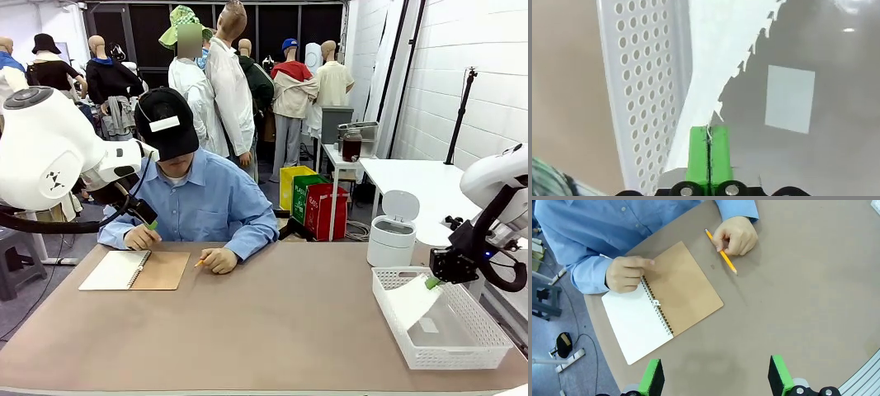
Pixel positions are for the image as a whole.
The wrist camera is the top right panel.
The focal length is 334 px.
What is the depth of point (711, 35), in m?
0.26
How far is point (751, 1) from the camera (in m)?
0.24
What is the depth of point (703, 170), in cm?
11.2
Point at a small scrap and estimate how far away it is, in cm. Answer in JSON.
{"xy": [790, 98], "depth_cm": 24.3}
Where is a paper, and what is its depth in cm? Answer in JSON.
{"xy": [738, 4], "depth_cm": 24.2}
